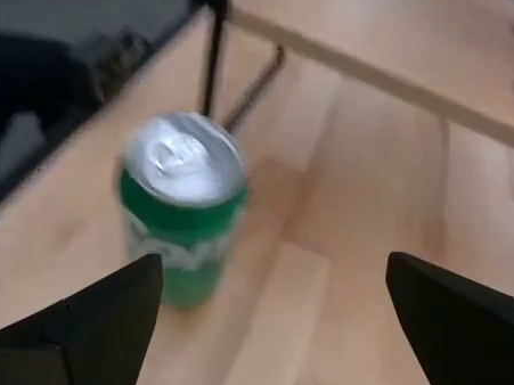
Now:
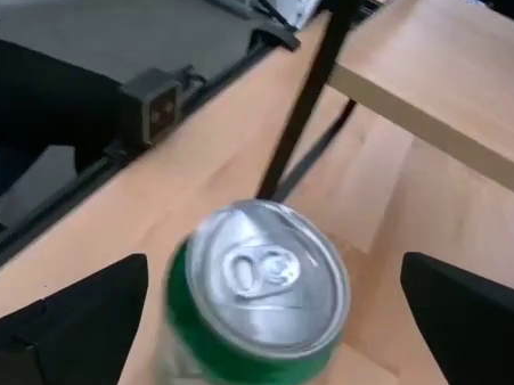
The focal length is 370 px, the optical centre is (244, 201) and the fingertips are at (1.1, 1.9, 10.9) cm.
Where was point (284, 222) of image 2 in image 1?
[194, 123]
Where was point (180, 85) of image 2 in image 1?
[121, 46]
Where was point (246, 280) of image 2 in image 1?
[167, 161]
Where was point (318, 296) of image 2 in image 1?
[220, 169]
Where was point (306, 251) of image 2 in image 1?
[210, 140]
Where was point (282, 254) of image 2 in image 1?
[190, 142]
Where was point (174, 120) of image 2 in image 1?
[123, 77]
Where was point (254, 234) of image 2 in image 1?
[171, 131]
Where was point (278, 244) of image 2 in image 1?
[188, 136]
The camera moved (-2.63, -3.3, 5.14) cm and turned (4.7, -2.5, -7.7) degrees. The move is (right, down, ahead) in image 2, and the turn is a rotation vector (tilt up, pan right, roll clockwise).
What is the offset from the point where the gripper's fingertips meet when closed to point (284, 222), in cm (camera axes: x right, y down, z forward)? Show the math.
Match in image 1: (194, 123)
Lens distortion: small
With the camera's turn undone = (194, 123) rotated by (-4.7, 2.5, 7.7) degrees = (220, 150)
Parallax in y = 150 - 222 = -72 px
Pixels from centre = 150 - 201 = -51 px
Depth = (focal length × move down - pixels from centre × move ahead) / parallax = (370 × (-3.3) - (-51) × 5.14) / (-72) = (-1221 - (-262.14)) / (-72) = -958.86 / (-72) = 13.3 cm
Right of the camera = (x - centre x) × depth / focal length = (284 - 244) × 13.3 / 370 = 1.4 cm
Down from the camera = (y - centre y) × depth / focal length = (222 - 201) × 13.3 / 370 = 0.8 cm
Offset = (right, down, depth) - fingertips = (1.4, 0.8, 13.3) - (1.1, 1.9, 10.9) = (0.3, -1.1, 2.4) cm
Would closing now pinch that exact spot? no
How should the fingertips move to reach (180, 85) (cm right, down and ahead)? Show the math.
Match in image 1: (121, 46)
Lens distortion: small
With the camera's turn undone = (121, 46) rotated by (-4.7, 2.5, 7.7) degrees = (161, 69)
Parallax in x = 161 - 180 = -19 px
Pixels from centre = 161 - 244 = -83 px
Depth = (focal length × move right - pixels from centre × move ahead) / parallax = (370 × (-2.63) - (-83) × 5.14) / (-19) = (-973.1 - (-426.62)) / (-19) = -546.48 / (-19) = 28.8 cm
Right of the camera = (x - centre x) × depth / focal length = (180 - 244) × 28.8 / 370 = -5.0 cm
Down from the camera = (y - centre y) × depth / focal length = (85 - 201) × 28.8 / 370 = -9.0 cm
Offset = (right, down, depth) - fingertips = (-5.0, -9.0, 28.8) - (1.1, 1.9, 10.9) = (-6.1, -10.9, 17.9) cm
Would closing now pinch that exact spot? no
